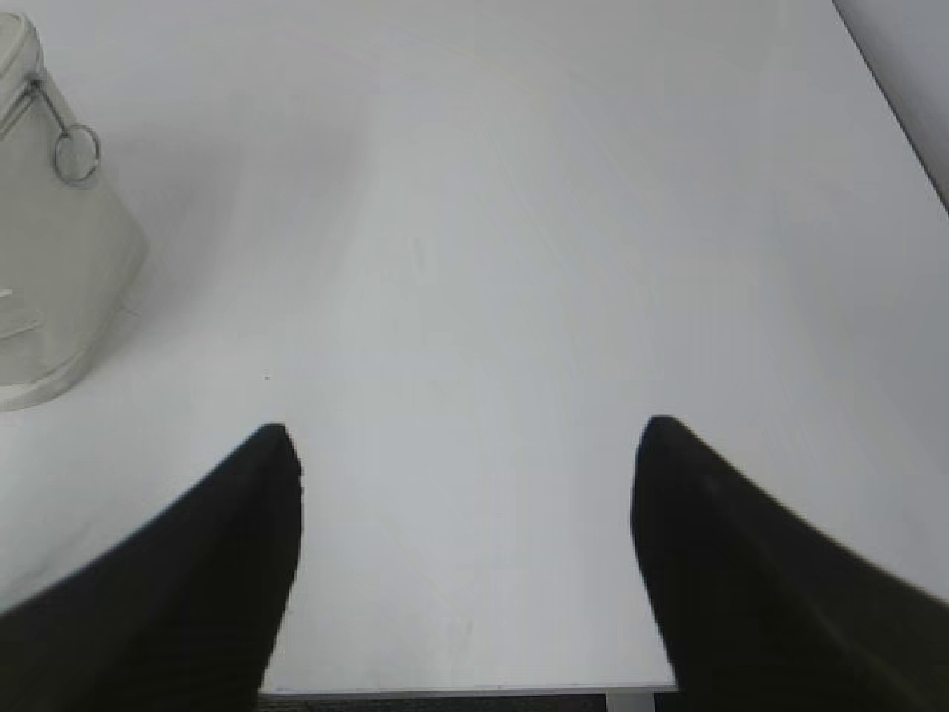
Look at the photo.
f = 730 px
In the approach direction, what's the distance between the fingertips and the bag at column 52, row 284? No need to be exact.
Approximately 9 inches.
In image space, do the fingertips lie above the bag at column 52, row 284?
No.
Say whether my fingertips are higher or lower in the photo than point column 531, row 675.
Higher.
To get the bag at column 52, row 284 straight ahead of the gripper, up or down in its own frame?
Down.
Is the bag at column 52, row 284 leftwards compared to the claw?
Yes.
